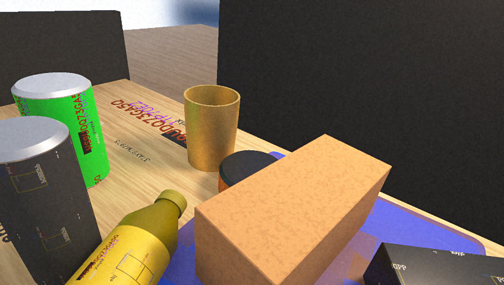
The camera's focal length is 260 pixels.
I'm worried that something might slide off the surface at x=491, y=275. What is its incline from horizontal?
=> 0°
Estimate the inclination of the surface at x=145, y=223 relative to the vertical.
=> 80°
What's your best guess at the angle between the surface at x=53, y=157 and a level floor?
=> 90°
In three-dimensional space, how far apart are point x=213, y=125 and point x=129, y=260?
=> 17 centimetres
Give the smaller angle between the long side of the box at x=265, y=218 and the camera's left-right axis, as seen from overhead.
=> 45°
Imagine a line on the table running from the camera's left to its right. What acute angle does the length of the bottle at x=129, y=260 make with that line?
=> 77°
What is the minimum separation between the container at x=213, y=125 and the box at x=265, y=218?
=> 10 centimetres
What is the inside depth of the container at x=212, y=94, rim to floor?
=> 10 centimetres
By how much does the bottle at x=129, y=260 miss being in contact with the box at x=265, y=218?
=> 2 centimetres
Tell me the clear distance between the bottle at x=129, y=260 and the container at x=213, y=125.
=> 9 centimetres
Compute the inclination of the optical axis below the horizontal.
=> 32°
